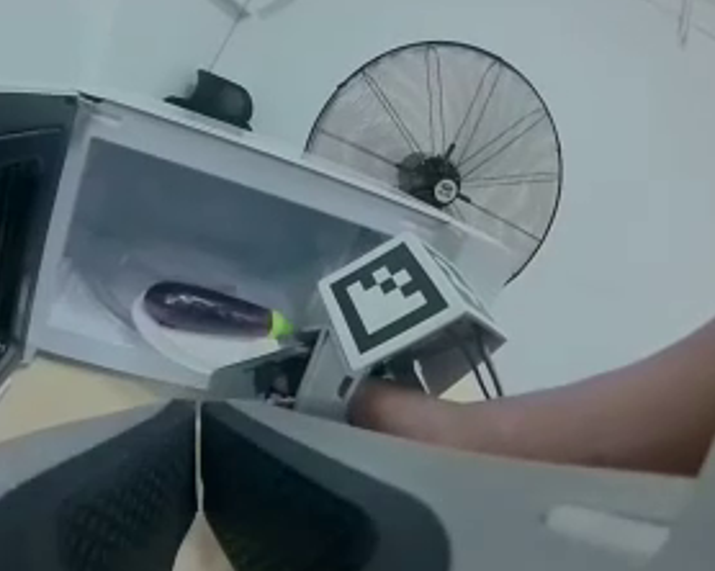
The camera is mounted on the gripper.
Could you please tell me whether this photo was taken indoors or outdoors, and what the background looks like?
Indoors, with plain pale walls
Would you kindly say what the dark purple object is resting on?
It is resting on a round white dish inside an open, box-shaped appliance.
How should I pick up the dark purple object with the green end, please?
Grip it gently around its middle so that its smooth skin isn't bruised and it doesn't roll away.
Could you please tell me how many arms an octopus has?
Eight arms
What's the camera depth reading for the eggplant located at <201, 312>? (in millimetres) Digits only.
376
